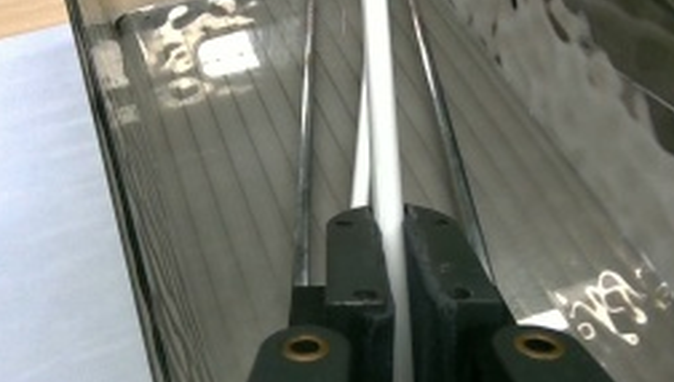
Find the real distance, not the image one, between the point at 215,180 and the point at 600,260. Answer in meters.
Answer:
0.142 meters
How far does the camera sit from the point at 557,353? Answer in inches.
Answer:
2.7 inches
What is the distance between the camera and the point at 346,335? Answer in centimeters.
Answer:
7.8 centimeters
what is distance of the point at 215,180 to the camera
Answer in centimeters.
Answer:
22.1 centimeters
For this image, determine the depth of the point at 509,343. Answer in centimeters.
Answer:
7.0 centimeters
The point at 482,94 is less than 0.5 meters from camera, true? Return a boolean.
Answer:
true
